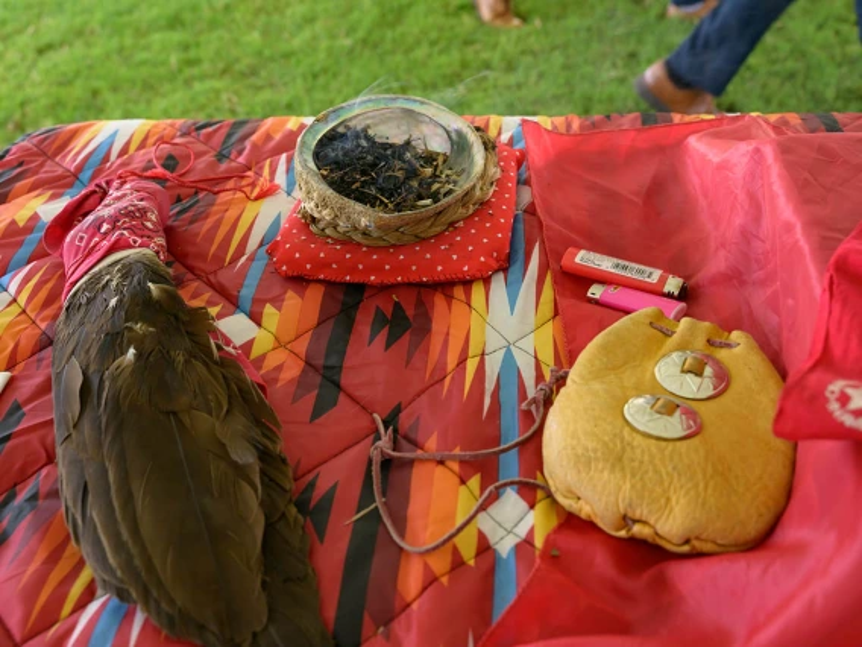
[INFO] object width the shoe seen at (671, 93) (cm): 12
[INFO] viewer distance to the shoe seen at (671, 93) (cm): 297
